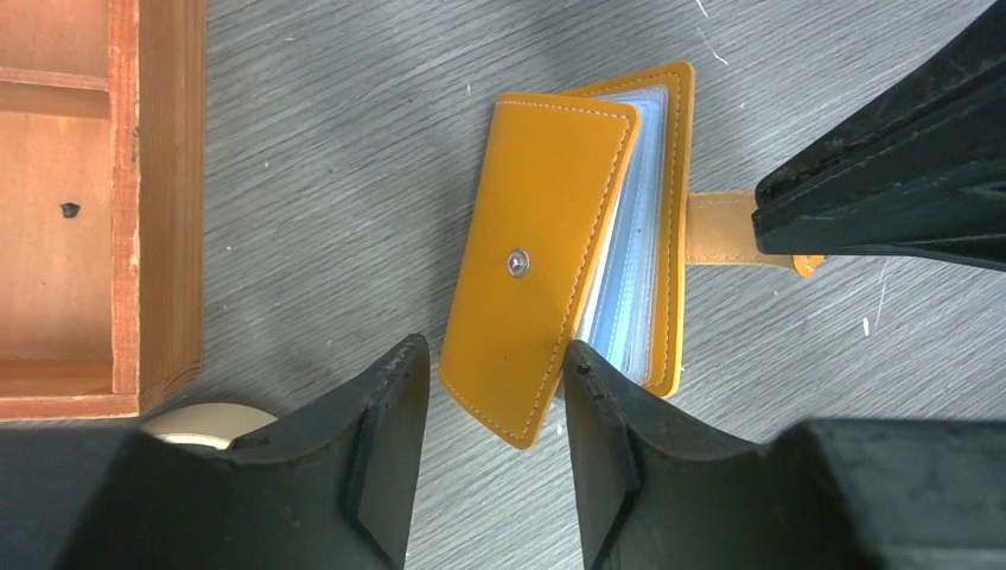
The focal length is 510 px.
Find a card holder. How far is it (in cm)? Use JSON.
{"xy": [578, 249], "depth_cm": 14.6}
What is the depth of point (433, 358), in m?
0.202
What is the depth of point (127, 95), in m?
0.131
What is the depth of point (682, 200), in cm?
14.8
